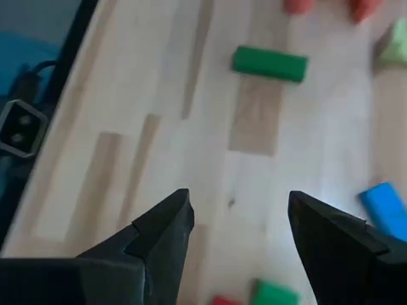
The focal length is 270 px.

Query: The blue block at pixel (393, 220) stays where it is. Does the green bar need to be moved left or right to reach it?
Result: right
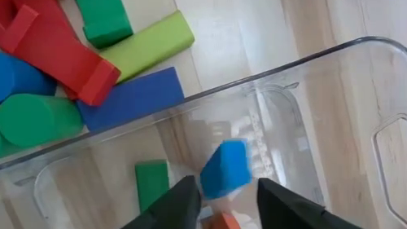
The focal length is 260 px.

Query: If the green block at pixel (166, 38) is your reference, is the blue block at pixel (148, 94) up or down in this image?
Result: down
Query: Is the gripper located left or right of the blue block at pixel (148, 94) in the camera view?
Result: right
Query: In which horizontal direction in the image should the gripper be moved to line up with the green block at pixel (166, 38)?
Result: left
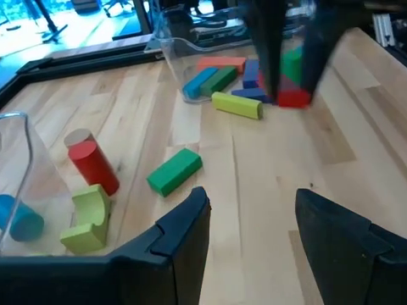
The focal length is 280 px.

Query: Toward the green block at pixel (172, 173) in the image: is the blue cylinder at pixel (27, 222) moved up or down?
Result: up
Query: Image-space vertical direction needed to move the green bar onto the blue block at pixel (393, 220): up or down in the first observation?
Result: down
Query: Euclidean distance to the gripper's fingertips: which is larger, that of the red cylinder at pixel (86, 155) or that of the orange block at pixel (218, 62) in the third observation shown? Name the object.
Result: orange block
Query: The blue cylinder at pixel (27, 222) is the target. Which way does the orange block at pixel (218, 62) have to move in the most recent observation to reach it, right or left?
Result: left
